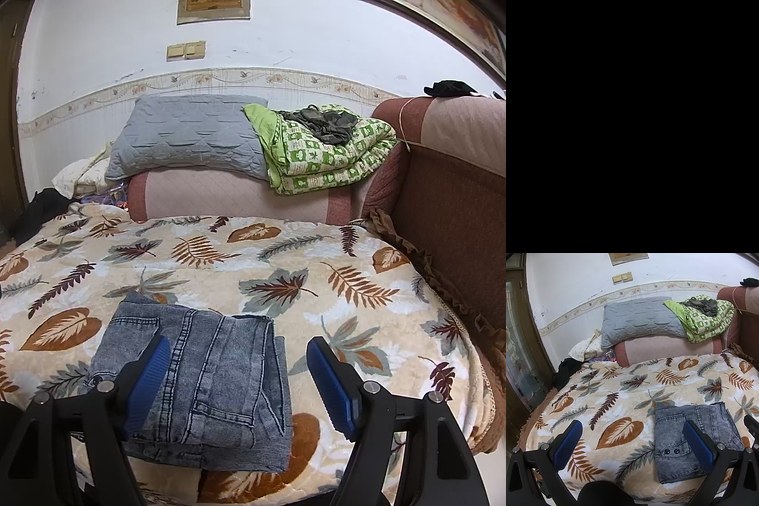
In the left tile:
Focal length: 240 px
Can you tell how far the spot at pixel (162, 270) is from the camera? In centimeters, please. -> roughly 50.1 centimeters
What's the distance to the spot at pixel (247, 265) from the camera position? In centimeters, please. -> roughly 53.0 centimeters
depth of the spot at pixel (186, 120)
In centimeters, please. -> roughly 74.5 centimeters
